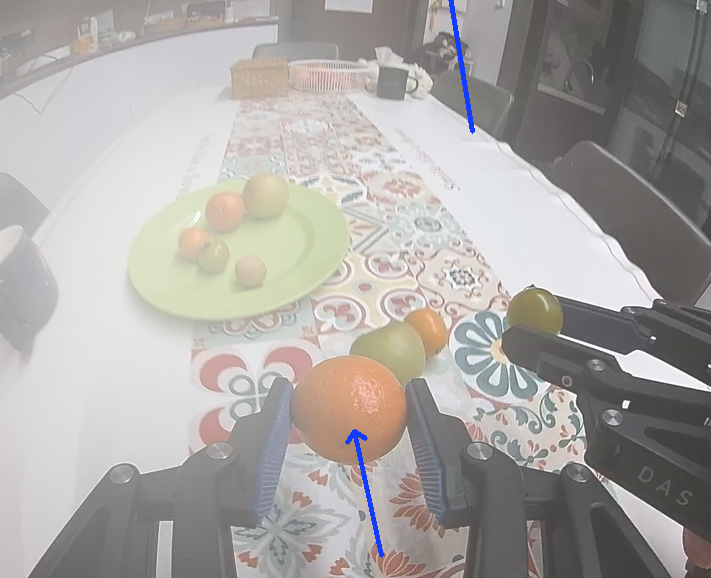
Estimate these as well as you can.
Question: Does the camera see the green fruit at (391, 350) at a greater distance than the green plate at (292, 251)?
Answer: No

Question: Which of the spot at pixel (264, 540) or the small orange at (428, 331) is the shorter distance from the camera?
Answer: The spot at pixel (264, 540)

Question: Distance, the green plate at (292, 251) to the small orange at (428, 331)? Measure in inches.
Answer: 6.0 inches

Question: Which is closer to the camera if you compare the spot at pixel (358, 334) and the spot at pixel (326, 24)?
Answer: The spot at pixel (358, 334)

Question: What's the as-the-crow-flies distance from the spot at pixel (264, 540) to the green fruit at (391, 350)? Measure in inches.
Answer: 5.4 inches

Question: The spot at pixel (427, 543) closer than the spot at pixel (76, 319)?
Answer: Yes

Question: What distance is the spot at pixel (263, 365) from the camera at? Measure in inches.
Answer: 9.2 inches

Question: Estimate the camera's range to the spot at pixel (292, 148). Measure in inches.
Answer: 20.3 inches

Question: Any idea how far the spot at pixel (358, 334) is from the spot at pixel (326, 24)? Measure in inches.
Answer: 94.3 inches

